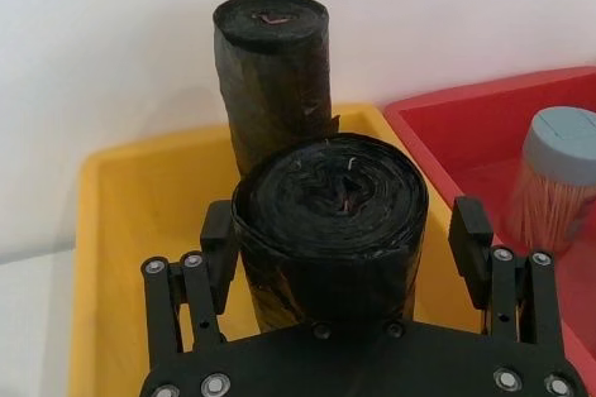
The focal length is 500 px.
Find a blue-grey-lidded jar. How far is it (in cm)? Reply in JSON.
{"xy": [575, 146], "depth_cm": 28.2}
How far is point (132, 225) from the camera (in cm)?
30.0
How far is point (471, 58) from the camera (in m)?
0.34
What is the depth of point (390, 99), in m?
0.34
